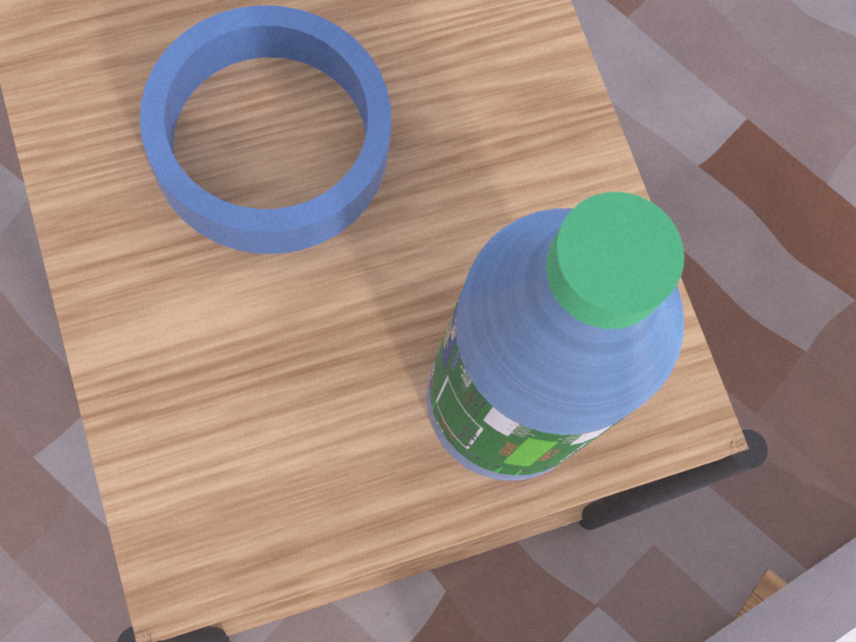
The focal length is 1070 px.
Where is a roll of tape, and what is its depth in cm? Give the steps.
Location: (257, 42)
Edge pixels: (140, 129), (390, 129)
Size in pixels = 390 - 140 = 250 px
Physical size ≈ 9.3 cm
Depth = focal length · physical size / size in pixels = 1070 · 9.3 / 250 = 39.8 cm
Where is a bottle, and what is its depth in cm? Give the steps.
Location: (557, 334)
Edge pixels: (490, 240), (620, 420)
Size in pixels = √((620 - 490)² + (420 - 240)²) = 222 px
Physical size ≈ 6.0 cm
Depth = focal length · physical size / size in pixels = 1070 · 6.0 / 222 = 28.9 cm
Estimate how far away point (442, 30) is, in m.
0.447
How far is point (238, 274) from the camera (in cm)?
41.0
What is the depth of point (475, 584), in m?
0.644
